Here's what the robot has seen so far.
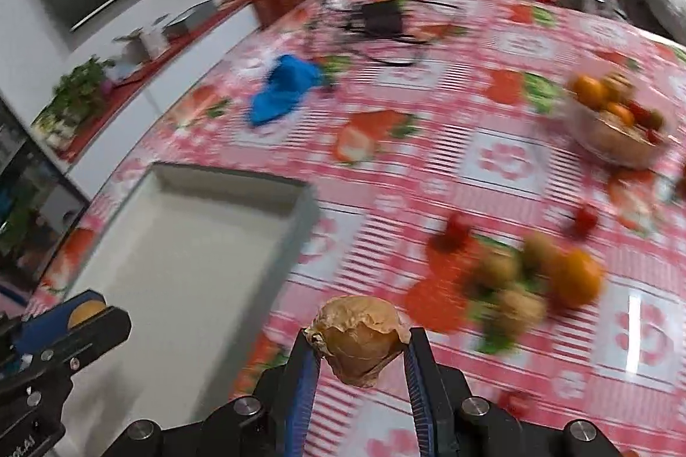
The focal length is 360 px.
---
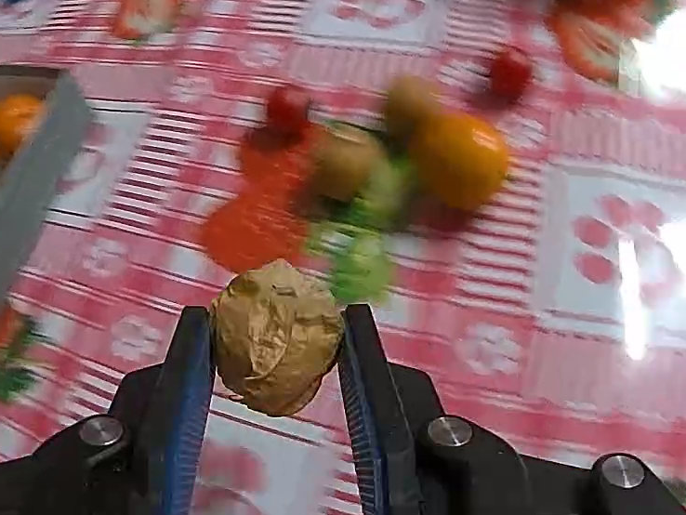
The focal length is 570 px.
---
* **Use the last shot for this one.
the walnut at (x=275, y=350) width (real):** 3 centimetres
